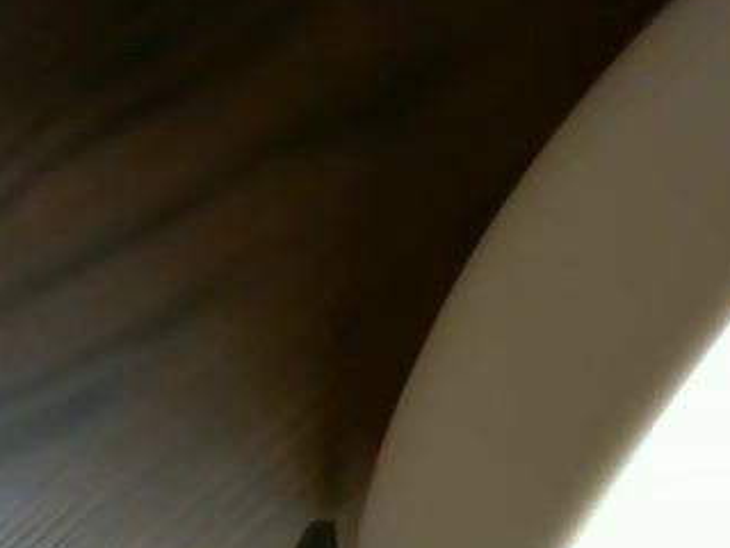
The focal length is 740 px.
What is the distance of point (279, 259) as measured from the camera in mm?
82

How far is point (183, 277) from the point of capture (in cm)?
8.0

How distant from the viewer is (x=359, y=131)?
79 mm

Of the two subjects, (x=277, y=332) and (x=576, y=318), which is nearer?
(x=576, y=318)

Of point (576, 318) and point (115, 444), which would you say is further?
point (115, 444)

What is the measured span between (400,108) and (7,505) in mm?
64

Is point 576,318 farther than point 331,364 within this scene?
No

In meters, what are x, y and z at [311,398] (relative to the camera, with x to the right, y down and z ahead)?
(-0.007, 0.015, 0.091)

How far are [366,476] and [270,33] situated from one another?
0.058 metres

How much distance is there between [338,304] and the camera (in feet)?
0.286

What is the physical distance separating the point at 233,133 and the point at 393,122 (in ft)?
0.056

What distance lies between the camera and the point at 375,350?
0.299 feet

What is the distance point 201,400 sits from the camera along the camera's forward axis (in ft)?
0.285

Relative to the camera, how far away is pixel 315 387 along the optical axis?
9.1 centimetres

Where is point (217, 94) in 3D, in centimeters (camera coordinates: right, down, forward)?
(-1.5, -1.8, 7.3)

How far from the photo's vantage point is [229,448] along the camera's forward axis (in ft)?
0.298

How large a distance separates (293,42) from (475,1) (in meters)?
0.020

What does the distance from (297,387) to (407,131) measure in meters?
0.033

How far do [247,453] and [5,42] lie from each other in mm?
53

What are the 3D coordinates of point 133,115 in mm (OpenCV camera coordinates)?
(-22, -15, 71)

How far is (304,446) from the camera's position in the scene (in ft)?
0.308
